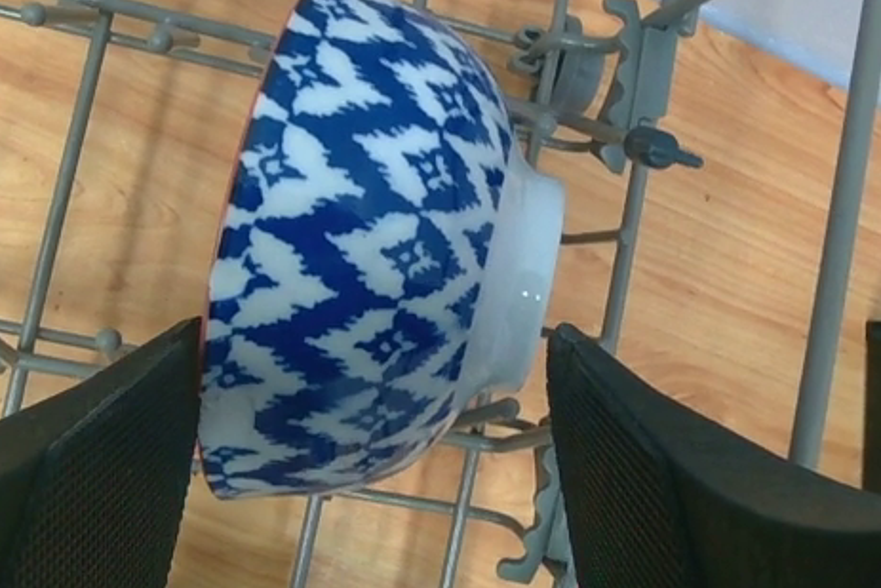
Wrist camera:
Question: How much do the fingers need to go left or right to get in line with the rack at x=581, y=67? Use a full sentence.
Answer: I need to move sideways to line up with the rack, and the move is 0.059 m right.

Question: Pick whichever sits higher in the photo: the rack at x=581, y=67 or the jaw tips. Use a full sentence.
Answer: The rack at x=581, y=67 is higher in the photo.

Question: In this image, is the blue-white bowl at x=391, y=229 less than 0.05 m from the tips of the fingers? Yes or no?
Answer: yes

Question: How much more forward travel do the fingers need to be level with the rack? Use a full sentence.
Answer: Along the gripper's pointing direction, the rack lies ahead of the fingertips by 0.123 m.

